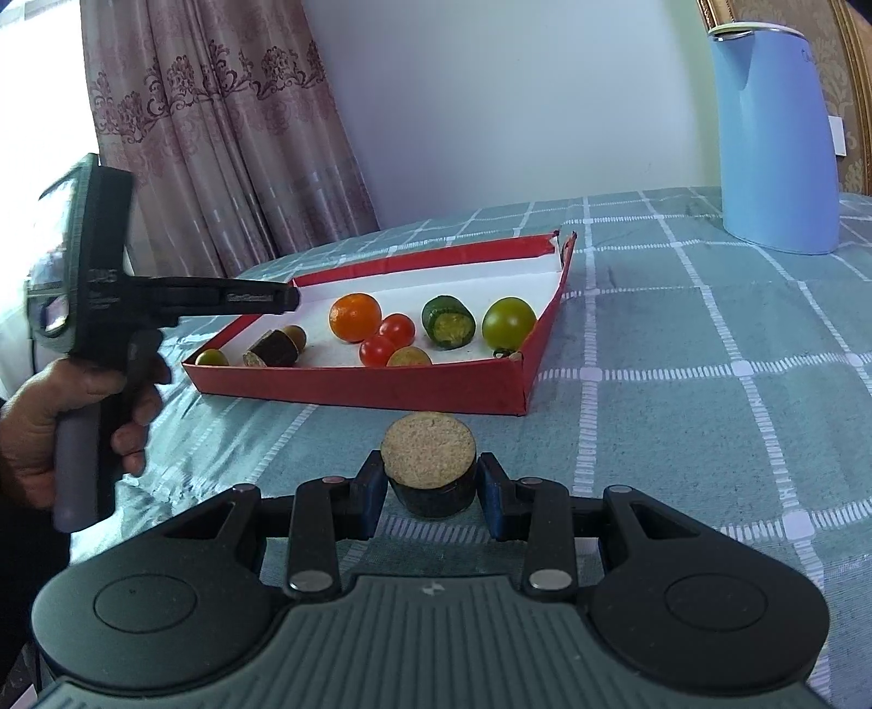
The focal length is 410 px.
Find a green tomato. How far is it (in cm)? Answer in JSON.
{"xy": [508, 322], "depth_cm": 23.6}
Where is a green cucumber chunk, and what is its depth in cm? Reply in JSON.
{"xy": [447, 322], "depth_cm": 27.2}
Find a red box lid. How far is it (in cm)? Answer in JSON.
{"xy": [381, 390], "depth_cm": 23.1}
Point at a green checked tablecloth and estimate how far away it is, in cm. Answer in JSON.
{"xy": [680, 355], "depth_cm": 20.4}
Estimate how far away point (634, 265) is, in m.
0.318
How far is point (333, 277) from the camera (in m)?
0.443
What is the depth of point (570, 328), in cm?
26.3
